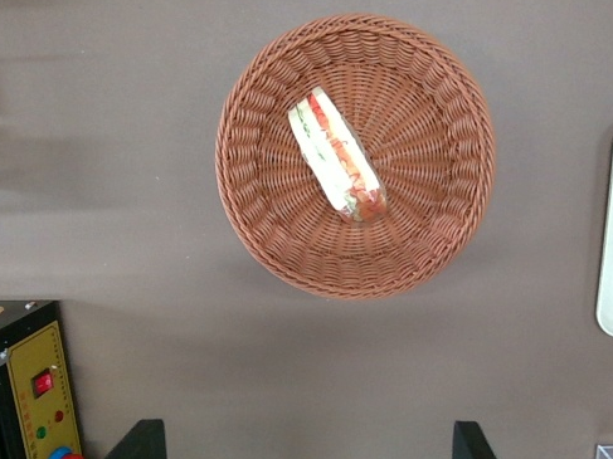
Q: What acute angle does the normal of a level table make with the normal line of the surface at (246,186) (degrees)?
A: Approx. 60°.
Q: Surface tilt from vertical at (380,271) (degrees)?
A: Approx. 34°.
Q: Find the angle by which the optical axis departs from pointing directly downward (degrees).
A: Approx. 12°.
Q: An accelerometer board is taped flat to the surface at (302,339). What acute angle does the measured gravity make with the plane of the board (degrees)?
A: Approx. 90°.
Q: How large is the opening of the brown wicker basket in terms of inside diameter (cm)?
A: Approx. 27.3 cm.
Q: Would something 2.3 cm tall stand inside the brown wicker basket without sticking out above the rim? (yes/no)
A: Yes.
